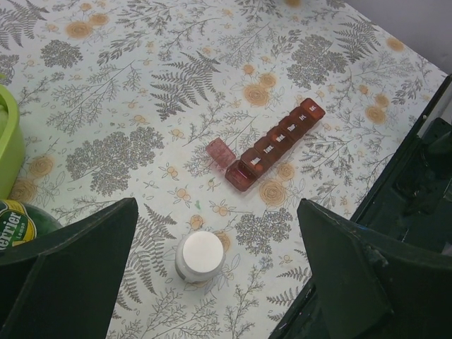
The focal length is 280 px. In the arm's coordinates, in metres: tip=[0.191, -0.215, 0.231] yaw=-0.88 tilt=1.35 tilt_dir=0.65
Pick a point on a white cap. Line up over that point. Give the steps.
White cap: pixel (203, 252)
Spot straight below the gripper: (194, 250)
Offset right in the image ≈ 0.008 m
Offset up in the image ≈ -0.001 m
Image right, in the arm's axes = (cos(yaw), sin(yaw)) = (cos(-0.88), sin(-0.88)) = (0.637, -0.771)
Image up, in the arm's axes = (-sin(yaw), cos(yaw)) = (0.771, 0.637)
Move = offset right × image right + offset up × image up = 0.008 × (0.637, -0.771) + (-0.001) × (0.771, 0.637) = (0.004, -0.007) m
Target = tip + move = (0.191, -0.215) + (0.004, -0.007) = (0.195, -0.222) m
Distance to move = √(0.004² + (-0.007)²) = 0.008 m
Lined up already (within 0.02 m)? 0.008 < 0.02, so yes
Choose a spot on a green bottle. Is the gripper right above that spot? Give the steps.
Green bottle: pixel (24, 222)
Spot straight below the gripper: (194, 250)
Offset right in the image ≈ -0.140 m
Offset up in the image ≈ 0.011 m
Image right, in the arm's axes = (cos(yaw), sin(yaw)) = (cos(-0.88), sin(-0.88)) = (0.637, -0.771)
Image up, in the arm's axes = (-sin(yaw), cos(yaw)) = (0.771, 0.637)
Move = offset right × image right + offset up × image up = -0.140 × (0.637, -0.771) + 0.011 × (0.771, 0.637) = (-0.081, 0.115) m
Target = tip + move = (0.191, -0.215) + (-0.081, 0.115) = (0.110, -0.100) m
Distance to move = √((-0.081)² + 0.115²) = 0.141 m
Lined up (within 0.02 m)? 0.141 ≥ 0.02, so no
